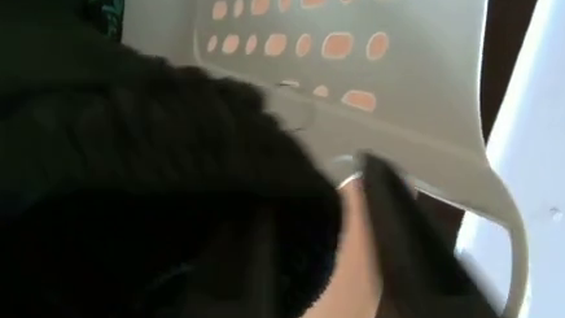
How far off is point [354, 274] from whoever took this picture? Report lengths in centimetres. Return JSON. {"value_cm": 65.7}
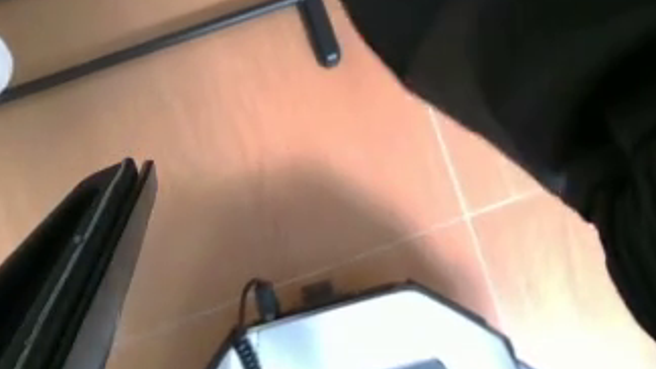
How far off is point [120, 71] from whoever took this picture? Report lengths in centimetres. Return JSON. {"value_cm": 109.2}
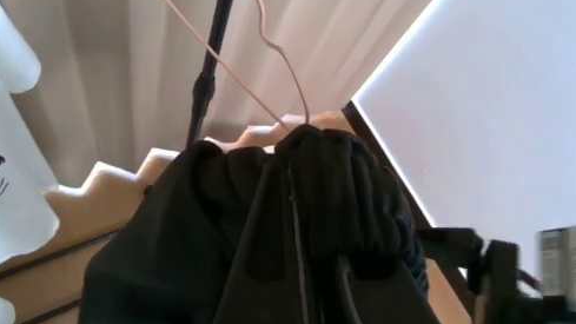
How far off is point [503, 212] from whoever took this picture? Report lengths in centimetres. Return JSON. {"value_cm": 132.6}
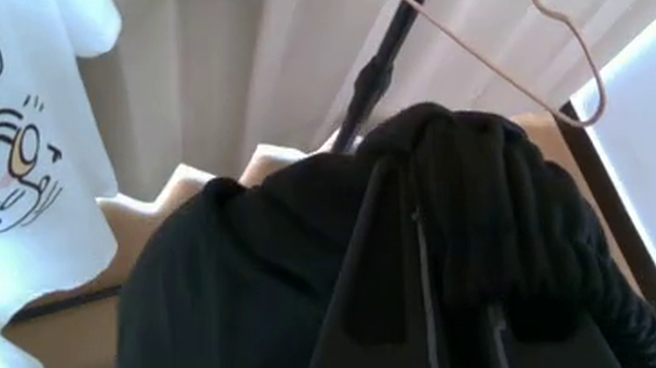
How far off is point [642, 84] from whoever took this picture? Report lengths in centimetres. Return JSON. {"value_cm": 143.9}
